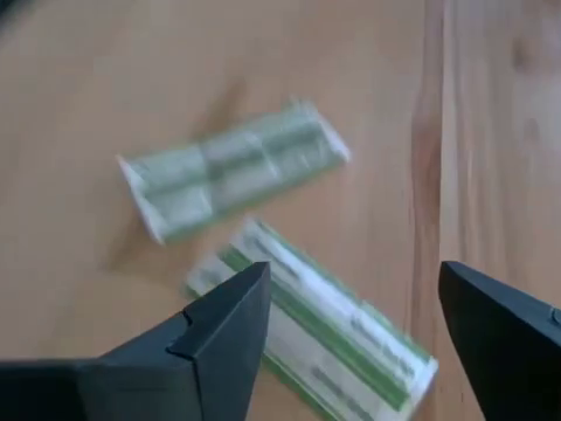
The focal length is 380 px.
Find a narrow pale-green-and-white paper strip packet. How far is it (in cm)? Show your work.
Location: (343, 357)
Endpoints: (276, 373), (346, 290)
Span in pixels = √((346 - 276)² + (373 - 290)²) = 109 px
Physical span ≈ 3.8 cm
Depth = focal length × physical span / span in pixels = 380 × 3.8 / 109 = 13.2 cm
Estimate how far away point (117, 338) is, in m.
0.124
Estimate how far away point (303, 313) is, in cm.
13.6
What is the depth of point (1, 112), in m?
0.163
